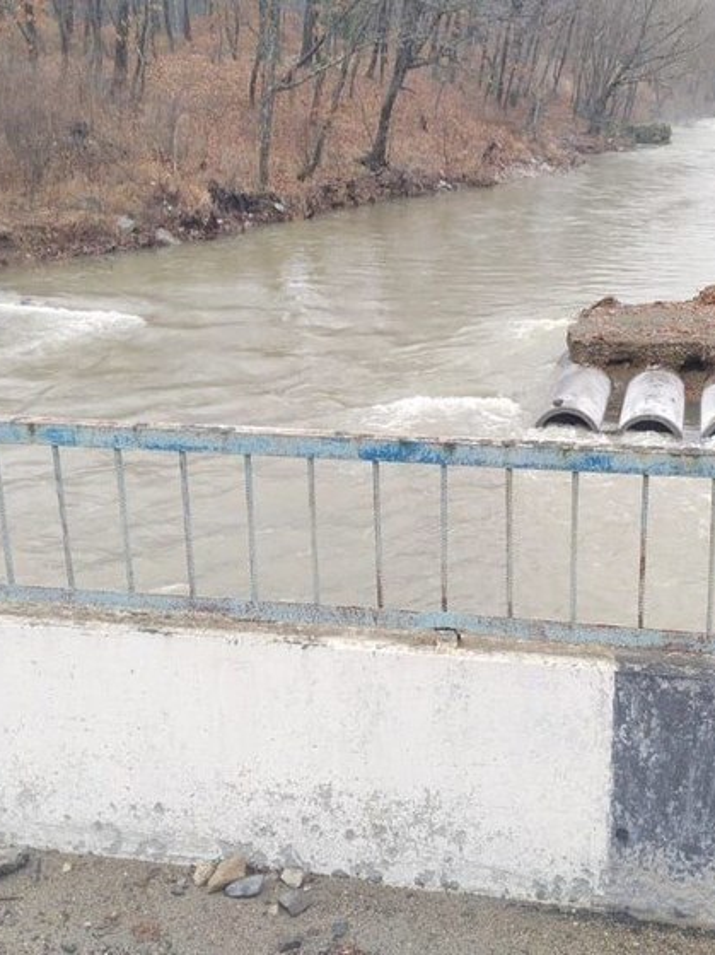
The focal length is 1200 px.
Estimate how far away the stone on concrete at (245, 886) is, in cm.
350.8
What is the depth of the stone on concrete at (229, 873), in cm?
355.9
